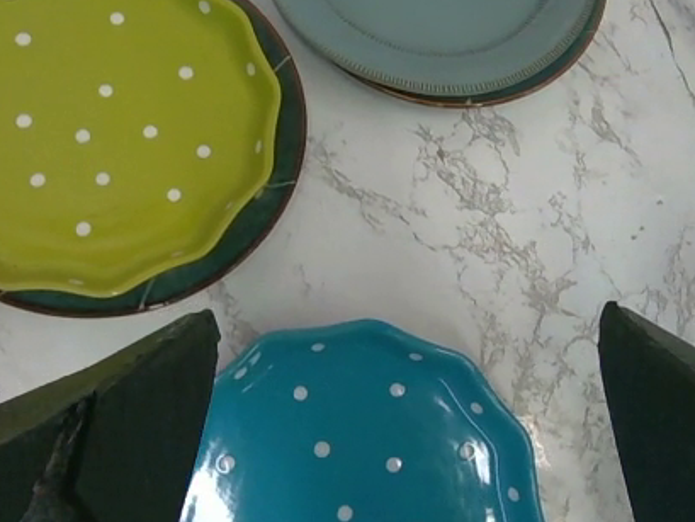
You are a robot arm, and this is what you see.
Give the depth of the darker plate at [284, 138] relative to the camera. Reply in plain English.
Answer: Roughly 14.6 inches from the viewpoint.
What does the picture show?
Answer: Several colourful plates, some stacked and some with white dots, sit on a pale veined surface, with dark gripper fingers at the lower edges.
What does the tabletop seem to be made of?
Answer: Marble or a marble-look material.
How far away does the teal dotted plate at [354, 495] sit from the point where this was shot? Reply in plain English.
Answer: Roughly 13.1 inches from the viewpoint.
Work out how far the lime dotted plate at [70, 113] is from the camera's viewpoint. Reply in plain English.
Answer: I'd say 14.4 inches.
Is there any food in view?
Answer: No, none is visible.
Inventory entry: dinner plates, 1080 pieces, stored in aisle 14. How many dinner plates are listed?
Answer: The entry lists 1080 pieces.
